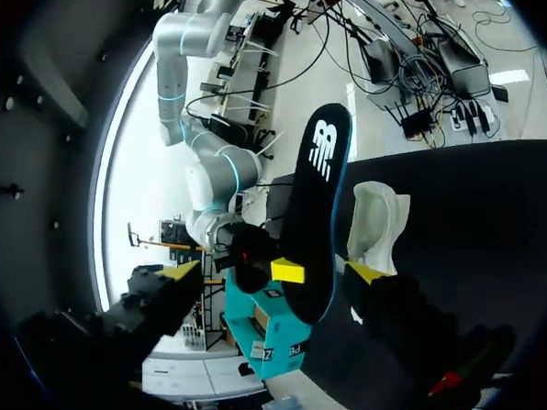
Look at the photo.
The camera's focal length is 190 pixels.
Please tell me the depth of pixel <340, 337> as seen from the camera. About 1.3 ft.
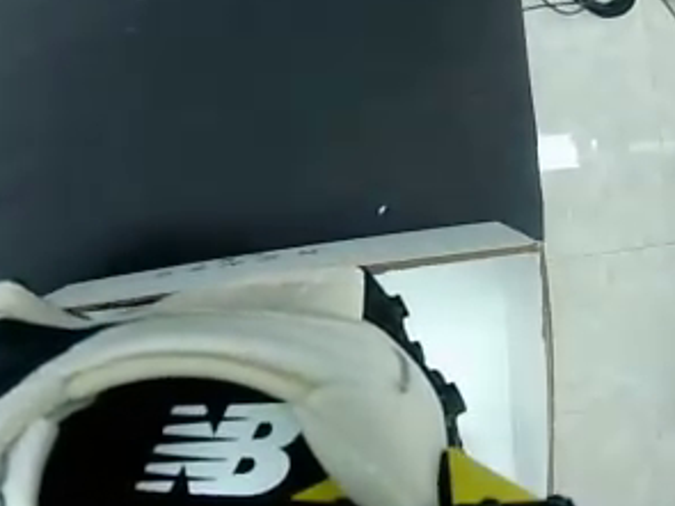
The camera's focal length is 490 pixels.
Please tell me the depth of pixel <557, 170> as seen from the camera. About 3.5 ft.
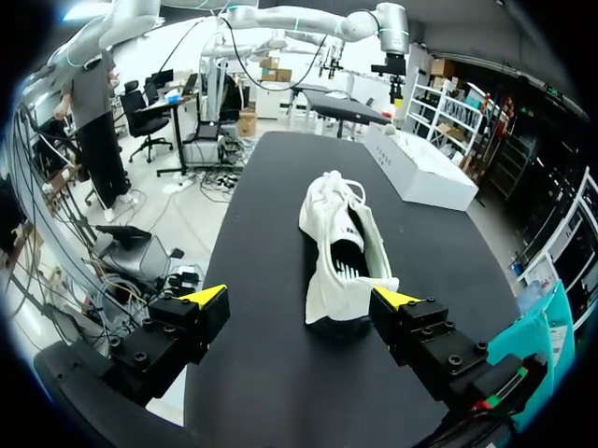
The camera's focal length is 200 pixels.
Please tell me the depth of pixel <260, 286> as seen from the camera. About 0.8 ft.
